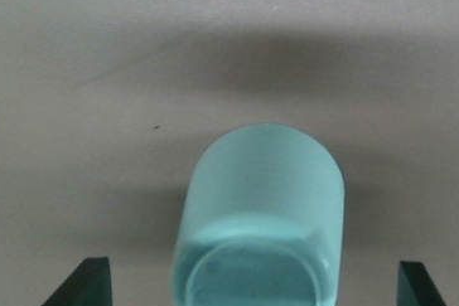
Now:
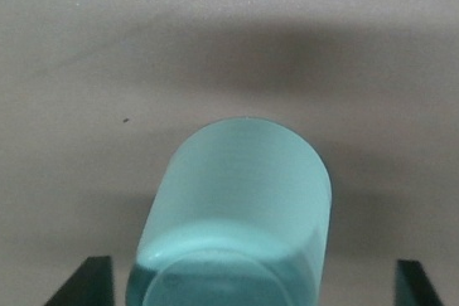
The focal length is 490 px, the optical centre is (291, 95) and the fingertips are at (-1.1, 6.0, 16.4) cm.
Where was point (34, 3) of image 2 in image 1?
[74, 22]
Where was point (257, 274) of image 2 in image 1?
[287, 260]
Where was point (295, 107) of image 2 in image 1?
[311, 114]
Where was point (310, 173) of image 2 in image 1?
[327, 172]
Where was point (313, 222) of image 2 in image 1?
[331, 215]
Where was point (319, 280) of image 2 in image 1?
[338, 266]
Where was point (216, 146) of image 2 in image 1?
[243, 149]
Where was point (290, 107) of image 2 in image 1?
[307, 114]
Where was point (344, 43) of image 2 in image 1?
[355, 55]
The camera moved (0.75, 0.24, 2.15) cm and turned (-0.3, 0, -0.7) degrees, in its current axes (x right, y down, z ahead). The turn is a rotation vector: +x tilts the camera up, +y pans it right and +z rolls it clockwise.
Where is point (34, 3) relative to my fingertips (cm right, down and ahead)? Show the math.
Match in image 1: (74, 22)
Lens distortion: small
Without the rotation = (74, 22) rotated by (0.3, 0, 0.7) degrees = (75, 17)
Parallax in x = 75 - 34 = 41 px
Pixels from centre = 75 - 291 = -216 px
Depth = (focal length · move right - pixels from centre · move ahead) / parallax = (490 · 0.75 - (-216) · 2.15) / 41 = (367.5 - (-464.4)) / 41 = 831.9 / 41 = 20.3 cm
Right of the camera ≈ -10.8 cm
Down from the camera ≈ -3.9 cm
Offset = (right, down, depth) - fingertips = (-10.8, -3.9, 20.3) - (-1.1, 6.0, 16.4) = (-9.7, -9.9, 3.9) cm
Would the fingertips close on that exact spot? no
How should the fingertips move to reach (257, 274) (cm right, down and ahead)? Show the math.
Match in image 1: (287, 260)
Lens distortion: small
Without the rotation = (287, 260) rotated by (0.3, 0, 0.7) degrees = (285, 257)
Parallax in x = 285 - 257 = 28 px
Pixels from centre = 285 - 291 = -6 px
Depth = (focal length · move right - pixels from centre · move ahead) / parallax = (490 · 0.75 - (-6) · 2.15) / 28 = (367.5 - (-12.9)) / 28 = 380.4 / 28 = 13.6 cm
Right of the camera = (x - centre x) · depth / focal length = (257 - 291) · 13.6 / 490 = -0.9 cm
Down from the camera = (y - centre y) · depth / focal length = (274 - 95) · 13.6 / 490 = 5.0 cm
Offset = (right, down, depth) - fingertips = (-0.9, 5.0, 13.6) - (-1.1, 6.0, 16.4) = (0.2, -1.0, -2.8) cm
Would the fingertips close on that exact spot? maybe
